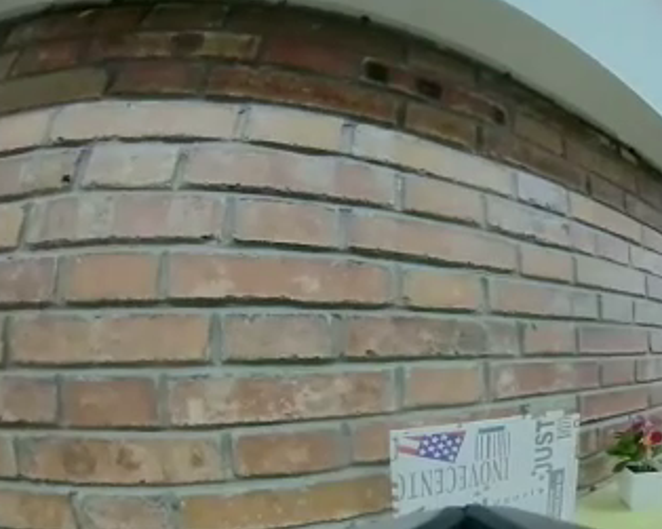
**Question:** Tell me how far into the scene the spot at column 509, row 83 sits, measured from the camera. Answer in a sentence.
**Answer:** Relative to the camera, the spot at column 509, row 83 sits at a depth of 18.7 inches.

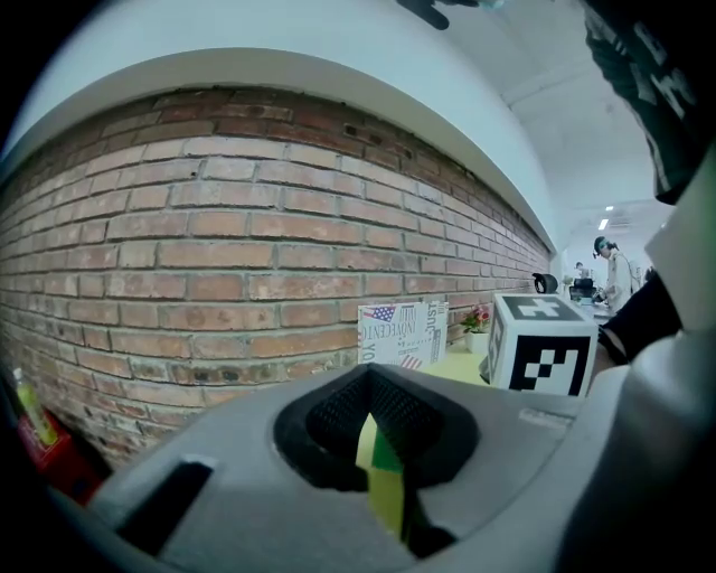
**Question:** Tell me how far into the scene the spot at column 388, row 410 sits, measured from the camera. Answer in a sentence.
**Answer:** Relative to the camera, the spot at column 388, row 410 sits at a depth of 3.2 inches.

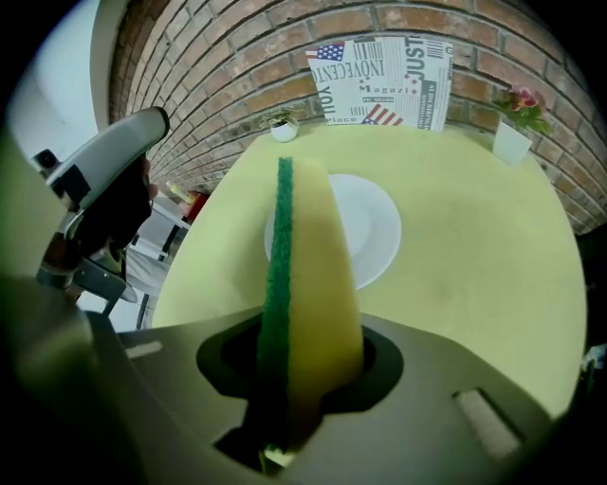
**Question:** Tell me how far into the scene the spot at column 253, row 272 sits, measured from the camera. Answer in a sentence.
**Answer:** Relative to the camera, the spot at column 253, row 272 sits at a depth of 6.7 inches.

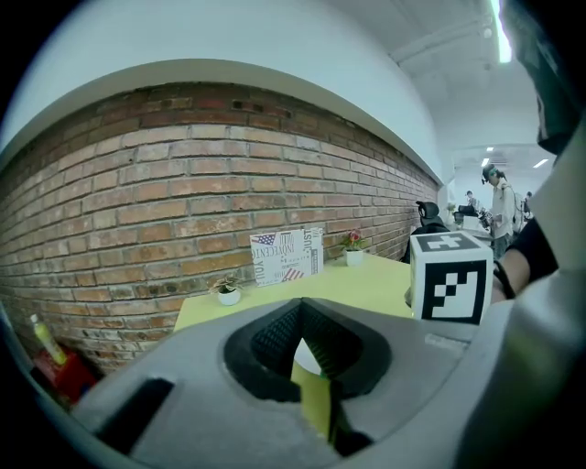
**Question:** Tell me how far into the scene the spot at column 322, row 275 sits, measured from the camera. Answer in a sentence.
**Answer:** Relative to the camera, the spot at column 322, row 275 sits at a depth of 19.5 inches.

